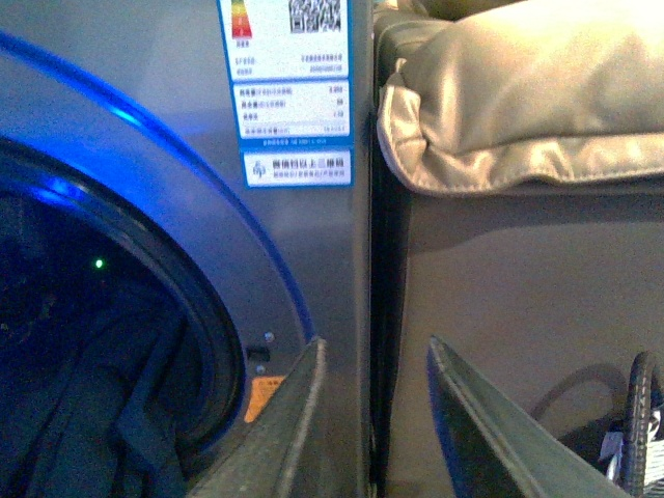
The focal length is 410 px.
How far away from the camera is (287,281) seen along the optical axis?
11.48 inches

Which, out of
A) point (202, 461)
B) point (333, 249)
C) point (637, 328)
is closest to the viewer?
point (333, 249)

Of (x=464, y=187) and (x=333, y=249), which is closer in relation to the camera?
(x=464, y=187)

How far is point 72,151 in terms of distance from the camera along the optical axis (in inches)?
9.91

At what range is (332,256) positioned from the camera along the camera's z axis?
27.6 centimetres

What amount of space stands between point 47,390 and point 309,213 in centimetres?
41.8

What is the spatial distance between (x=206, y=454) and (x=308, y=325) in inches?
8.82

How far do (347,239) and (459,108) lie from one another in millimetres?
102

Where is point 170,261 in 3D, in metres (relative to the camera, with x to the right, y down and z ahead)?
(-0.116, 0.006, 0.295)

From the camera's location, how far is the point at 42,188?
26.8 centimetres

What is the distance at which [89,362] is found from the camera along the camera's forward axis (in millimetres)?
482

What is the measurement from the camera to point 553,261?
291 mm

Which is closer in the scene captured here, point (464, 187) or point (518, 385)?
point (464, 187)

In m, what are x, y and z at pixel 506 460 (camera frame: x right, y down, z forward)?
(0.027, 0.032, 0.063)

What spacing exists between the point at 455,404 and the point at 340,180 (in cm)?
18.2

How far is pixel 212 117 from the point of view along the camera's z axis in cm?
23.1

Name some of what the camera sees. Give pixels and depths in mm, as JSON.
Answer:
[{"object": "blue-white label", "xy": [296, 87], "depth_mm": 219}]

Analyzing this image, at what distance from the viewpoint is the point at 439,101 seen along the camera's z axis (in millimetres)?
234
